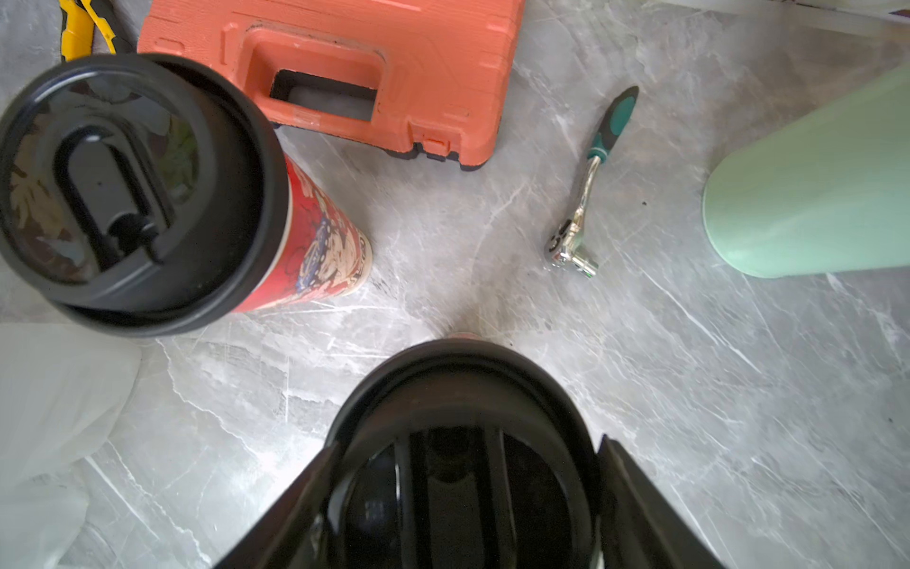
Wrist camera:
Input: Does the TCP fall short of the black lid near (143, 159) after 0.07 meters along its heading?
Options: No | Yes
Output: No
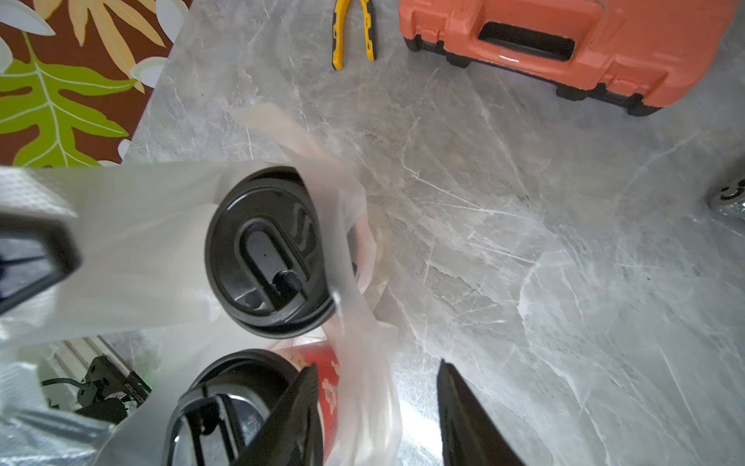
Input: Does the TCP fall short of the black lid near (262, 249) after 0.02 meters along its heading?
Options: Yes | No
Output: Yes
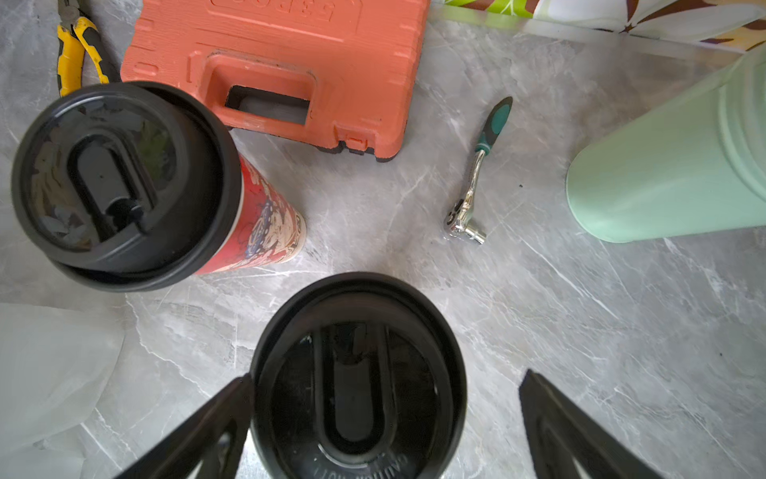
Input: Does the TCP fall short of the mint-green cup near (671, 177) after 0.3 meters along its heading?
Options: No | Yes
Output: No
